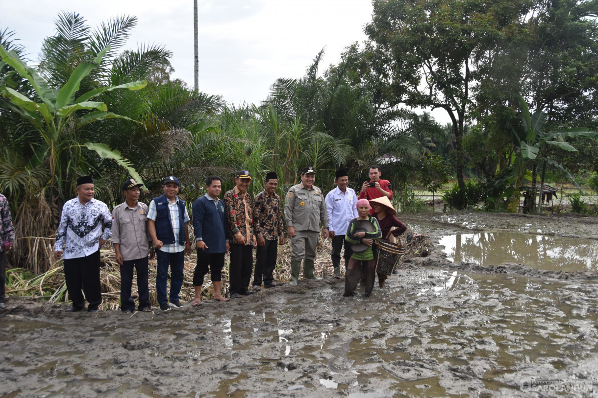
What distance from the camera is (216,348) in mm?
4273

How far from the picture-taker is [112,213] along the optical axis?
17.9 feet

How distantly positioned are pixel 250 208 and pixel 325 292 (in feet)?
5.27

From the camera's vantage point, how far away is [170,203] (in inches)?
219

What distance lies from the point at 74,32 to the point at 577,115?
17676 mm

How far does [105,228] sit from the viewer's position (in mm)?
5539

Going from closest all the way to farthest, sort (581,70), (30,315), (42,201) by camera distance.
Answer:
1. (30,315)
2. (42,201)
3. (581,70)

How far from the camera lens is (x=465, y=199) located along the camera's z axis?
1917cm

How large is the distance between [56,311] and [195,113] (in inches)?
179

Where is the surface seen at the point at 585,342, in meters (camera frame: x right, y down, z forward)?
(2.79, 1.41, 4.41)

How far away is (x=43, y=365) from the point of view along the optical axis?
3863 millimetres

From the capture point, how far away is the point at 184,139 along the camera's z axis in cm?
736

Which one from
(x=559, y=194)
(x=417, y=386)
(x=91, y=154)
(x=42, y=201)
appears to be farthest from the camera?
(x=559, y=194)

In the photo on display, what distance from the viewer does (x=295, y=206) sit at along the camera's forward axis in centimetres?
684

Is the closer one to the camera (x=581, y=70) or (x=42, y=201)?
(x=42, y=201)

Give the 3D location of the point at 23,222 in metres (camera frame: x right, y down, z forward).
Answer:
(-3.81, 0.33, 6.25)

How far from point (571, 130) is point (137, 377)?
1715cm

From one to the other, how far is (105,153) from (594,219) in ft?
53.9

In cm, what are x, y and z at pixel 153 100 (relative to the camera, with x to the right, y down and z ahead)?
(-257, -174, 800)

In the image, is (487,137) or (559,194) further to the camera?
(559,194)

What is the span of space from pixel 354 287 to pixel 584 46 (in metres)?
15.6

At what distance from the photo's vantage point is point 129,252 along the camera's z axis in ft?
17.5

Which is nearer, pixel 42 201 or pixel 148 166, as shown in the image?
pixel 42 201
